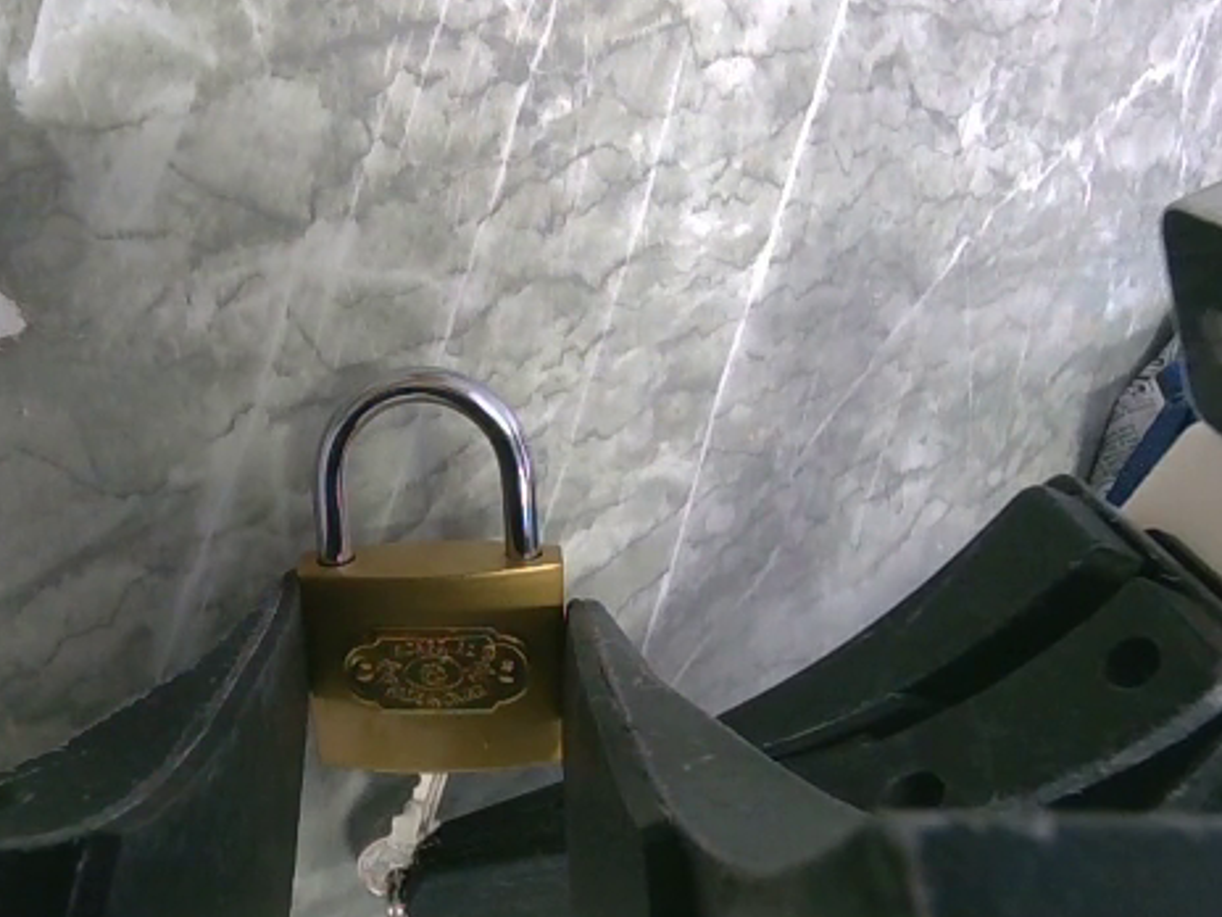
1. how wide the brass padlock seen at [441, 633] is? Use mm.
Approximately 37 millimeters.
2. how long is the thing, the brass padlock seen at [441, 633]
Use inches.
Around 2.3 inches, longest side.
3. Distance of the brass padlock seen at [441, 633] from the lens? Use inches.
Close to 5.6 inches.
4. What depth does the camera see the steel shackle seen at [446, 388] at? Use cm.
13.8 centimeters from the camera.
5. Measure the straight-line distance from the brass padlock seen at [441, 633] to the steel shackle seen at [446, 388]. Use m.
Estimated: 0.034 meters.
